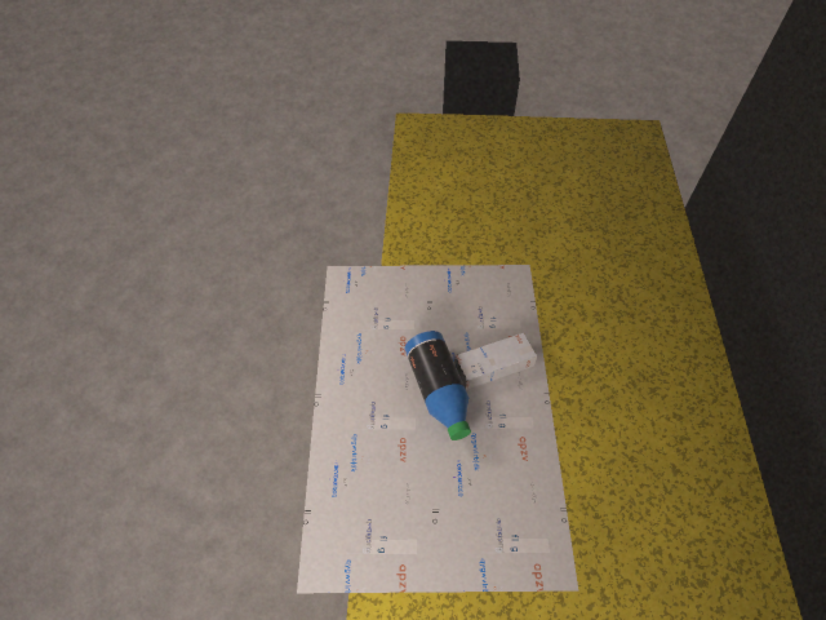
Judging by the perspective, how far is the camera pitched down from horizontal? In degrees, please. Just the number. 55
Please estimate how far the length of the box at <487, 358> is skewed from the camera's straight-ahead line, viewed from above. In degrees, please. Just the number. 69
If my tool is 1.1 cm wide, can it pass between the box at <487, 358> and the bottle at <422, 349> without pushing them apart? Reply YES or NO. NO
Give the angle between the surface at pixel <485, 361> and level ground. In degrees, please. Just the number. 0
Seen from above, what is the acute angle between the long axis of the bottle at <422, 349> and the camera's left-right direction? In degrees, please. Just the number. 72
